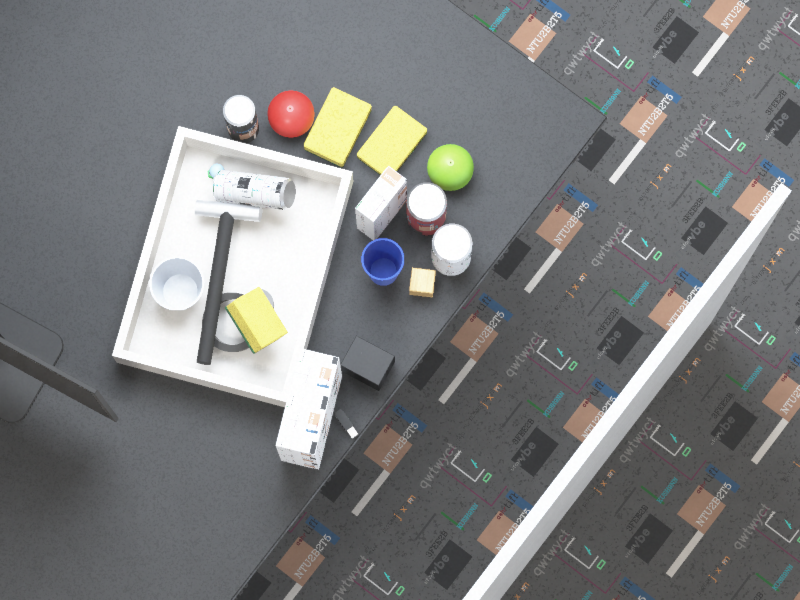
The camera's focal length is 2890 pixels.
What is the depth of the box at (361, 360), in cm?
464.9
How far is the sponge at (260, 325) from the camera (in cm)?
474.8
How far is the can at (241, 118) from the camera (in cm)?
475.5
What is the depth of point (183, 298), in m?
4.83
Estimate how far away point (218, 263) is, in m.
4.78
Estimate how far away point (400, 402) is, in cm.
575.8
